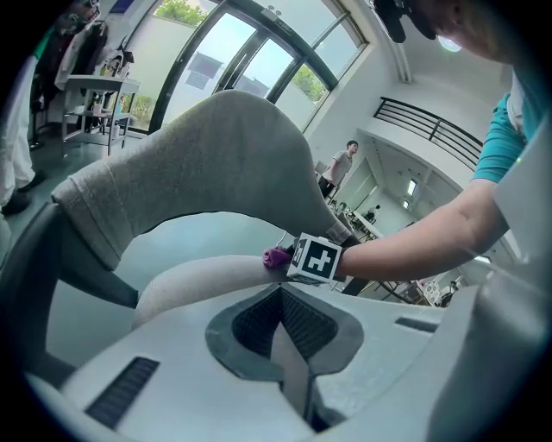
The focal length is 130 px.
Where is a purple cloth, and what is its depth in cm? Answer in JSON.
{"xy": [274, 256], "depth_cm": 34.8}
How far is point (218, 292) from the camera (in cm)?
22.6
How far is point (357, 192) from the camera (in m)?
4.901
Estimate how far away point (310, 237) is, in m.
0.218
